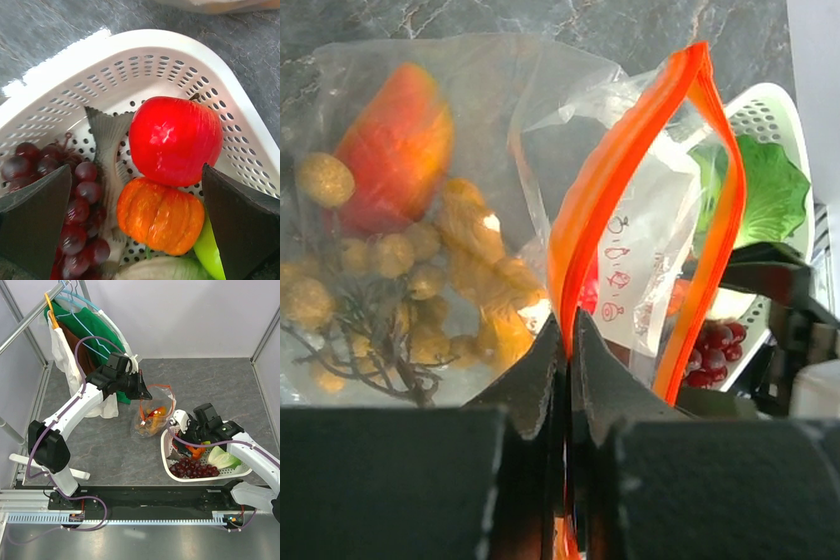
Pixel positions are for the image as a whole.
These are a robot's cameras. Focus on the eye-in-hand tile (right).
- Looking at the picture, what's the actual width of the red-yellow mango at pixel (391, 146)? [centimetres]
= 6
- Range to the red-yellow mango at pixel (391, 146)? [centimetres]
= 28
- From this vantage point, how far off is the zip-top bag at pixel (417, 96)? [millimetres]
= 305
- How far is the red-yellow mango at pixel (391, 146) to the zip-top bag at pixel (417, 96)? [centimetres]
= 4
